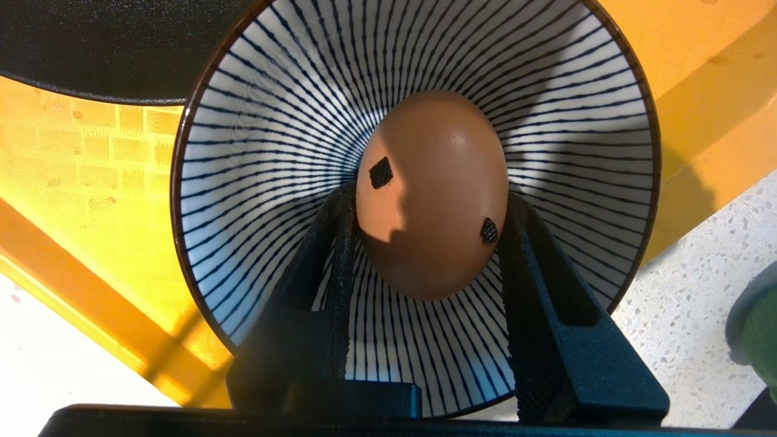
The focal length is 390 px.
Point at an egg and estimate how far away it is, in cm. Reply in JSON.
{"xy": [432, 194], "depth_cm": 8.8}
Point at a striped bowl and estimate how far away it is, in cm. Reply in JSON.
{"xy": [255, 182], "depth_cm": 10.6}
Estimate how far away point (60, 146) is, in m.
0.132
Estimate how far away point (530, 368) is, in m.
0.081
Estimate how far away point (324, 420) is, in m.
0.054
